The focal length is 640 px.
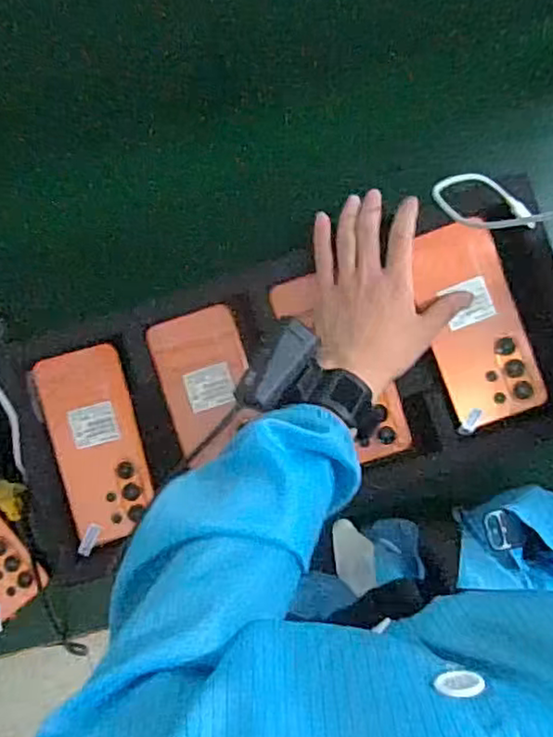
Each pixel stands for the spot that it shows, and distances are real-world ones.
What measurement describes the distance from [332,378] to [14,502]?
1.084 ft

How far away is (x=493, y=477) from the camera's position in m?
0.54

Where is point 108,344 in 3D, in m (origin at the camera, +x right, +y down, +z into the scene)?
(-0.146, -0.021, 0.552)

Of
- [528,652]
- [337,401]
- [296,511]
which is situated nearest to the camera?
[528,652]

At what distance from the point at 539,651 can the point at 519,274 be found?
0.33 m

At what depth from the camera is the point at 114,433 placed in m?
0.56

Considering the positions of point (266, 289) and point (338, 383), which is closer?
point (338, 383)

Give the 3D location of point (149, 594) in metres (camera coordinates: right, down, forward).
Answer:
(-0.066, 0.119, 0.335)

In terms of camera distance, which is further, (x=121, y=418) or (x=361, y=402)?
(x=121, y=418)

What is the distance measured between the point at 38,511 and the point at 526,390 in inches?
17.46

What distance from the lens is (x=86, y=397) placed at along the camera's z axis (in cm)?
55.8

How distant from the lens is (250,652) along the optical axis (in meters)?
0.30

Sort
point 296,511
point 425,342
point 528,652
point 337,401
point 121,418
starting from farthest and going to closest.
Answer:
point 121,418
point 425,342
point 337,401
point 296,511
point 528,652

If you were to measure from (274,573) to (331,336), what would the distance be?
204mm

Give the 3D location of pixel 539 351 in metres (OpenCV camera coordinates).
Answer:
(0.221, -0.014, 0.534)

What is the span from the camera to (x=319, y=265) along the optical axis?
1.707 ft

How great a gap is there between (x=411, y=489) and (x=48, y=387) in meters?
0.33

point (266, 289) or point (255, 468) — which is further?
point (266, 289)

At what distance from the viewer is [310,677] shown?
0.29 meters

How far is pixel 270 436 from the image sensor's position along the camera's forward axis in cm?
39.4

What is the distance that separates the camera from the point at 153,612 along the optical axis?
1.059 ft

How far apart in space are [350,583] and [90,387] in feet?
0.90

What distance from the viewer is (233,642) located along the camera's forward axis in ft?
0.99
